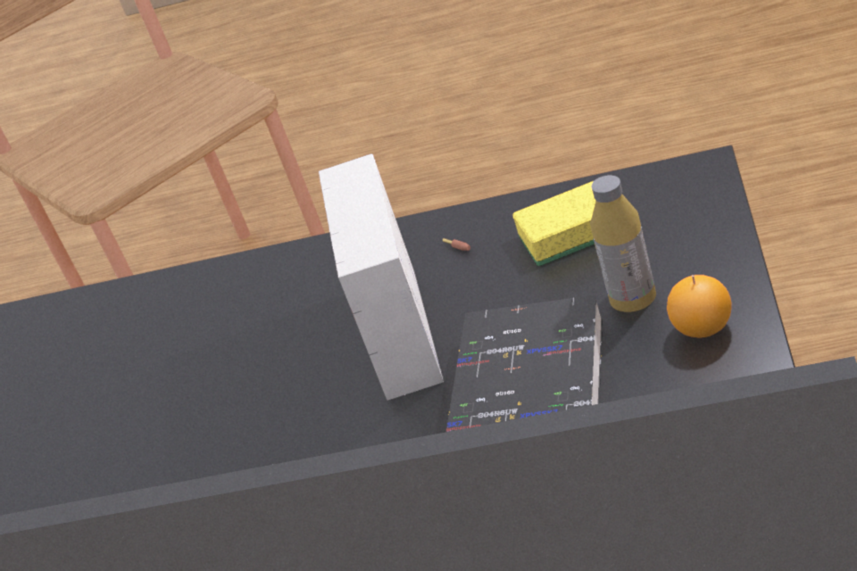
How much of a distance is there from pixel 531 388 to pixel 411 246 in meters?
0.375

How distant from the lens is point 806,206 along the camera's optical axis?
259.4 centimetres

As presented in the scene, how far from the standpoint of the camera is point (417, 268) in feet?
5.435

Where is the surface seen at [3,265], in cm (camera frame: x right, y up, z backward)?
(-100.6, 4.7, -326.7)

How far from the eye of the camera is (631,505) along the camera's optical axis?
94.4 centimetres

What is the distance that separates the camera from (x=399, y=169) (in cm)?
311.4

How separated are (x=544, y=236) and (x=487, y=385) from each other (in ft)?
0.807

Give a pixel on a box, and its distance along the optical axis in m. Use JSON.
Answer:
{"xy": [378, 277], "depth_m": 1.388}

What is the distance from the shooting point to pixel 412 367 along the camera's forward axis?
4.781ft

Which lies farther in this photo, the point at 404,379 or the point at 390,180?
the point at 390,180

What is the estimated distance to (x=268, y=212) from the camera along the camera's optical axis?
3.121m

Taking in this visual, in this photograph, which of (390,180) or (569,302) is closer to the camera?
(569,302)

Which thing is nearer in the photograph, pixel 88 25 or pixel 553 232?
pixel 553 232

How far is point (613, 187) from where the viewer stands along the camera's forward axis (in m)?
1.406

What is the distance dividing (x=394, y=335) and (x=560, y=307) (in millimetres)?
182

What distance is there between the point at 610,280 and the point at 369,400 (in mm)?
288

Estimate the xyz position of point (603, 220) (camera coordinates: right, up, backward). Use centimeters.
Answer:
(18.1, 6.7, -142.2)

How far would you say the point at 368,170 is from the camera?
152.9 cm

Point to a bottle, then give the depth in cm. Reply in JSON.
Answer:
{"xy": [620, 247], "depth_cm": 143.2}
